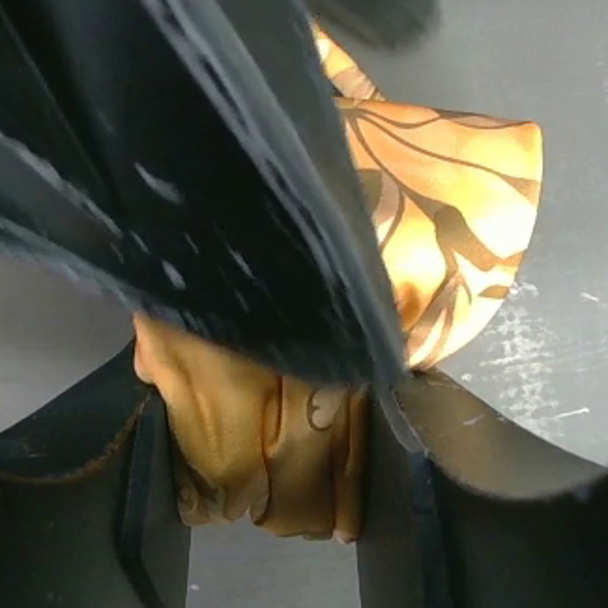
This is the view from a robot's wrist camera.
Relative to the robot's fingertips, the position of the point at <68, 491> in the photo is lower.
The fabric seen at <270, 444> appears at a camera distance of 10.4 cm.
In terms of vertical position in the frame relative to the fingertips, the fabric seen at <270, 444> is further down.
